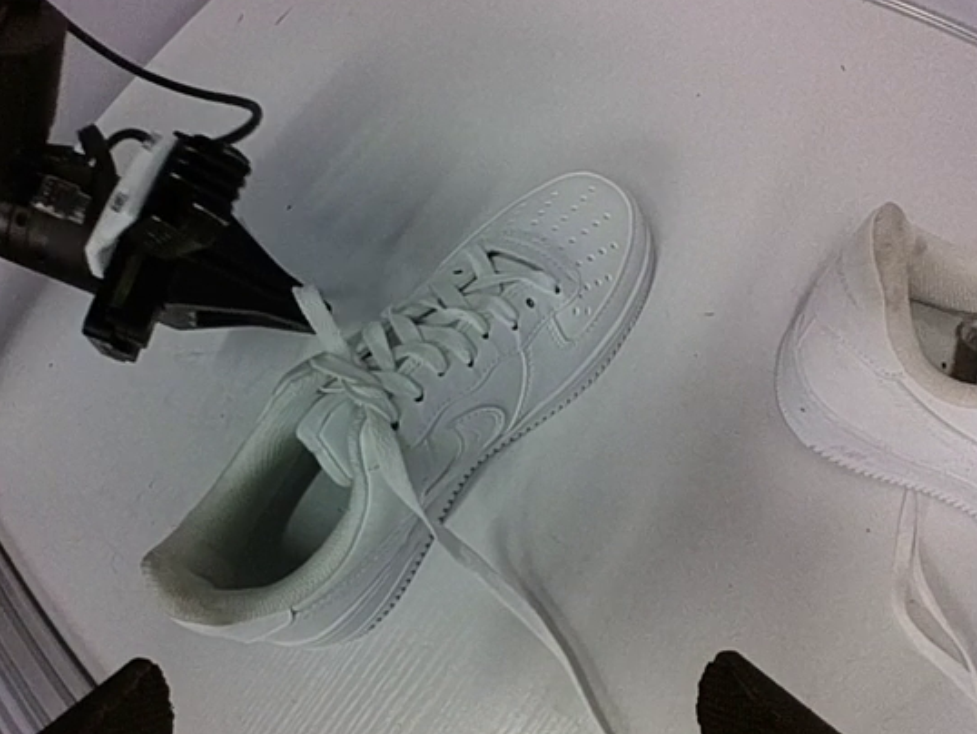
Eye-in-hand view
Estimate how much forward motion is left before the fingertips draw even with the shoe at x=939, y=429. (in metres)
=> 0.090 metres
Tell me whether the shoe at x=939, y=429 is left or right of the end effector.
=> right
